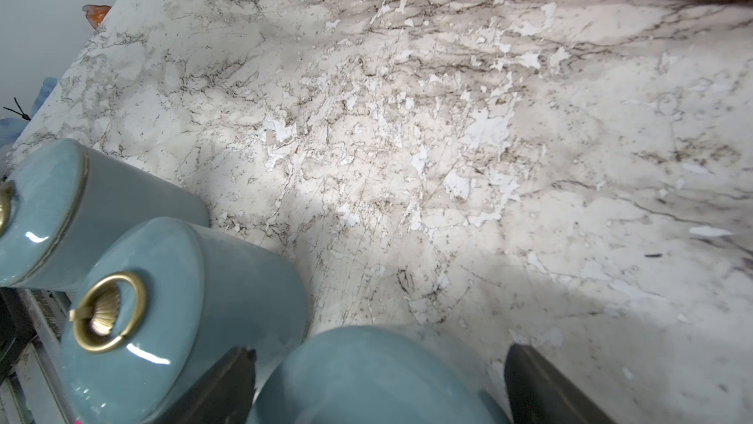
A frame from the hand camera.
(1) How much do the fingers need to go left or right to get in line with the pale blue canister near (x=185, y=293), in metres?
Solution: For the pale blue canister near (x=185, y=293): 0.074 metres to the left.
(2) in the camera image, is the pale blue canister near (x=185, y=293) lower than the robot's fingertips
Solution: No.
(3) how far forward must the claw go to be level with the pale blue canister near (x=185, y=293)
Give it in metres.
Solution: Around 0.020 metres to go.
